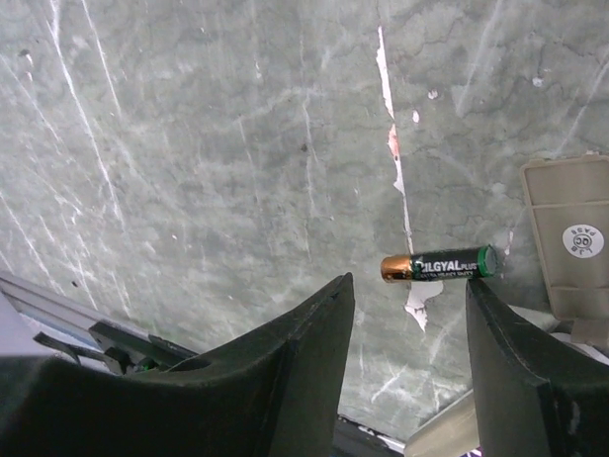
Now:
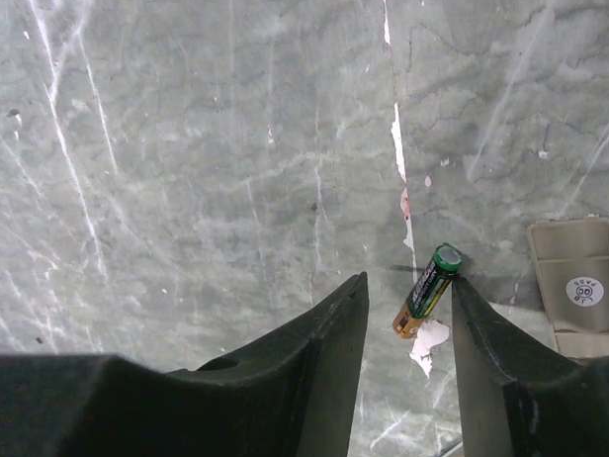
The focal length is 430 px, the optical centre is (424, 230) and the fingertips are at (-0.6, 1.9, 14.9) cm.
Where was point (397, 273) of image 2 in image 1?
[389, 220]
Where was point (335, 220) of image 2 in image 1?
[325, 161]
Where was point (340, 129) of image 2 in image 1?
[325, 59]
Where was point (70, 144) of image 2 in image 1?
[77, 85]
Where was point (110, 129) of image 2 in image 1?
[110, 67]
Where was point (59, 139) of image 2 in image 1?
[67, 80]
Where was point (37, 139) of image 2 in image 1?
[47, 80]
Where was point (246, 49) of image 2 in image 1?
out of view
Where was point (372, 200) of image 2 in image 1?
[360, 139]
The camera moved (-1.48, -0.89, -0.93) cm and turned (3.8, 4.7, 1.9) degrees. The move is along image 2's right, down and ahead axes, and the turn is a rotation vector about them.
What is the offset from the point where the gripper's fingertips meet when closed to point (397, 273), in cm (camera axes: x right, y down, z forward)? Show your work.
Match in image 1: (389, 220)
Lens distortion: small
Corrected for the turn = (389, 220) rotated by (-3.8, -4.7, -1.9) degrees = (353, 250)
Parallax in x = 353 - 397 = -44 px
Pixels from centre = 353 - 424 = -71 px
Depth = (focal length × move right - pixels from centre × move ahead) / parallax = (430 × (-1.48) - (-71) × (-0.93)) / (-44) = (-636.4 - 66.03) / (-44) = -702.43 / (-44) = 16.0 cm
Right of the camera = (x - centre x) × depth / focal length = (397 - 424) × 16.0 / 430 = -1.0 cm
Down from the camera = (y - centre y) × depth / focal length = (273 - 230) × 16.0 / 430 = 1.6 cm
From the fingertips = (right, down, depth) - fingertips = (-1.0, 1.6, 16.0) - (-0.6, 1.9, 14.9) = (-0.4, -0.3, 1.1) cm
Between the fingers? maybe
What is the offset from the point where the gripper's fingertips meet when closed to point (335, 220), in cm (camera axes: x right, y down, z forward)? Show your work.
Match in image 1: (325, 161)
Lens distortion: small
Corrected for the turn = (325, 161) rotated by (-3.8, -4.7, -1.9) degrees = (286, 193)
Parallax in x = 286 - 335 = -49 px
Pixels from centre = 286 - 424 = -138 px
Depth = (focal length × move right - pixels from centre × move ahead) / parallax = (430 × (-1.48) - (-138) × (-0.93)) / (-49) = (-636.4 - 128.34) / (-49) = -764.74 / (-49) = 15.6 cm
Right of the camera = (x - centre x) × depth / focal length = (335 - 424) × 15.6 / 430 = -3.2 cm
Down from the camera = (y - centre y) × depth / focal length = (220 - 230) × 15.6 / 430 = -0.4 cm
From the fingertips = (right, down, depth) - fingertips = (-3.2, -0.4, 15.6) - (-0.6, 1.9, 14.9) = (-2.6, -2.3, 0.7) cm
Between the fingers? no
